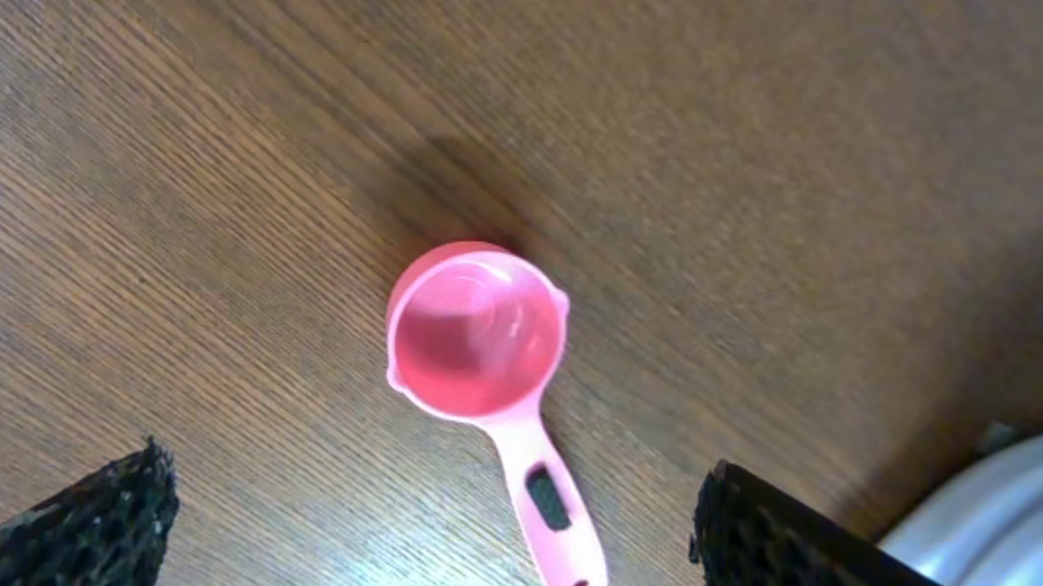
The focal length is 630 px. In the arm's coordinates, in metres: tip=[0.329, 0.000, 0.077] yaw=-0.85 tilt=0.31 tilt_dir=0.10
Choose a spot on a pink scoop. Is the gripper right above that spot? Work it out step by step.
Pink scoop: at (477, 306)
Spot straight below the gripper: (395, 353)
Offset right in the image ≈ 0.025 m
Offset up in the image ≈ 0.004 m
Image right, in the arm's axes = (cos(yaw), sin(yaw)) = (cos(-0.85), sin(-0.85)) = (0.660, -0.751)
Image up, in the arm's axes = (-sin(yaw), cos(yaw)) = (0.751, 0.660)
Move = offset right × image right + offset up × image up = 0.025 × (0.660, -0.751) + 0.004 × (0.751, 0.660) = (0.020, -0.016) m
Target = tip + move = (0.329, 0.000) + (0.020, -0.016) = (0.349, -0.016) m
Length of the move = √(0.020² + (-0.016)²) = 0.026 m
Lined up (within 0.02 m)? 0.026 ≥ 0.02, so no
